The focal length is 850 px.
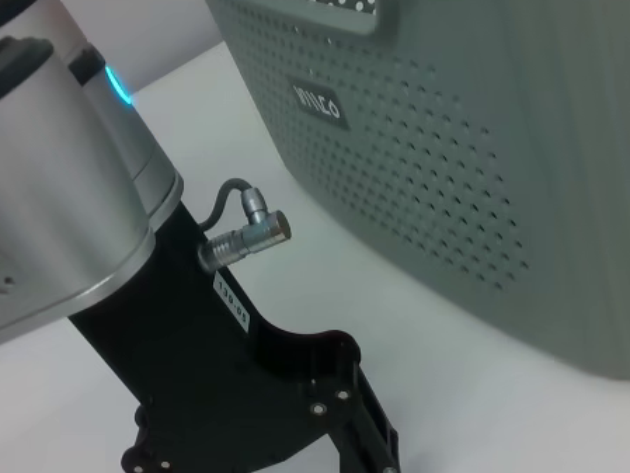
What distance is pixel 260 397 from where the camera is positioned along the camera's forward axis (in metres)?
0.262

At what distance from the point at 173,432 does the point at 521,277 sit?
150 millimetres

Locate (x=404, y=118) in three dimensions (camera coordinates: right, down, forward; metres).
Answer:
(0.035, -0.046, 0.331)

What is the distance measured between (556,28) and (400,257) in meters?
0.207

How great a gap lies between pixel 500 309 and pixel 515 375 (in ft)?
0.095

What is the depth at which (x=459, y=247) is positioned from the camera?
1.197 ft

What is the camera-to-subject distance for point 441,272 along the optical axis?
401 millimetres

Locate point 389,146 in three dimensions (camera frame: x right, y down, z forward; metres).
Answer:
(0.031, -0.038, 0.361)

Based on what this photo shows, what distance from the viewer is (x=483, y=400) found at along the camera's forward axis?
1.194 feet

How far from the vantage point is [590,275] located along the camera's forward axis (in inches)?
11.97

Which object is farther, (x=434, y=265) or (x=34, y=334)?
(x=34, y=334)

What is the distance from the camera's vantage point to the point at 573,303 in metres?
0.321

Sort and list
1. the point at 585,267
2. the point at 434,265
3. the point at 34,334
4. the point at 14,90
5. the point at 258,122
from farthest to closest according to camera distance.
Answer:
the point at 258,122
the point at 34,334
the point at 434,265
the point at 585,267
the point at 14,90

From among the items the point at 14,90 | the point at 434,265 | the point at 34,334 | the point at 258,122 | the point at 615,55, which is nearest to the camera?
the point at 14,90

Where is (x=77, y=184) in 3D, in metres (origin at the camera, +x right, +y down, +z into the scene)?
(-0.053, -0.012, 0.190)

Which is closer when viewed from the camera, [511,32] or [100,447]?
[511,32]

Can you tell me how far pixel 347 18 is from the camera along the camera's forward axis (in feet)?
1.045

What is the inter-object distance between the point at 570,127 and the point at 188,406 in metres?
0.145

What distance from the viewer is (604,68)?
0.249 m

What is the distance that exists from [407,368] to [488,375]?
0.129ft

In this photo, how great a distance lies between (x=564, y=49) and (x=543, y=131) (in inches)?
1.19

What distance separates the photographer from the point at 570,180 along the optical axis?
27.7 centimetres

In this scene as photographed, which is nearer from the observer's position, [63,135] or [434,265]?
[63,135]
